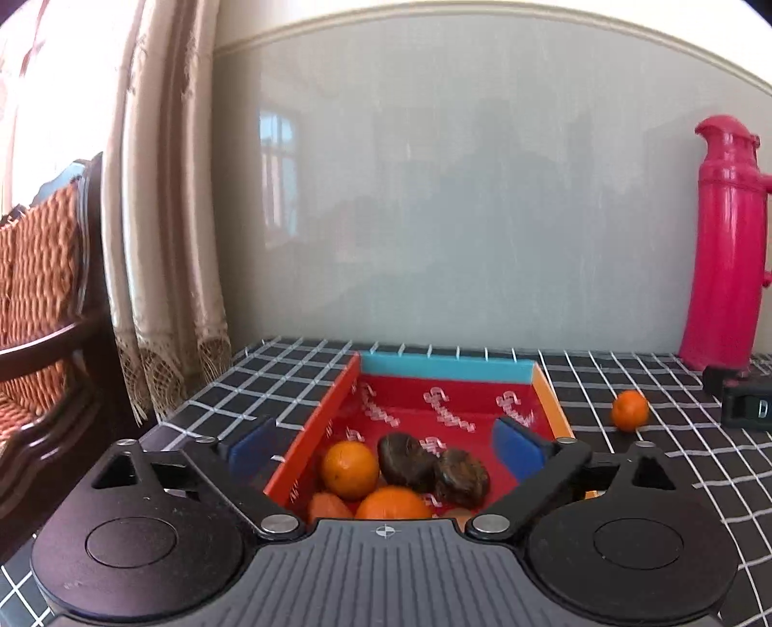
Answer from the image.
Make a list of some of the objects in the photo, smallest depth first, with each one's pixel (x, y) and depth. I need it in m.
- orange fruit: [390, 502]; 0.177 m
- orange fruit: [321, 505]; 0.202 m
- dark brown mushroom: [462, 480]; 0.209 m
- orange fruit: [350, 470]; 0.217 m
- dark brown mushroom: [403, 461]; 0.231 m
- orange fruit: [629, 412]; 0.270 m
- red tray: [444, 402]; 0.336 m
- beige curtain: [168, 312]; 0.507 m

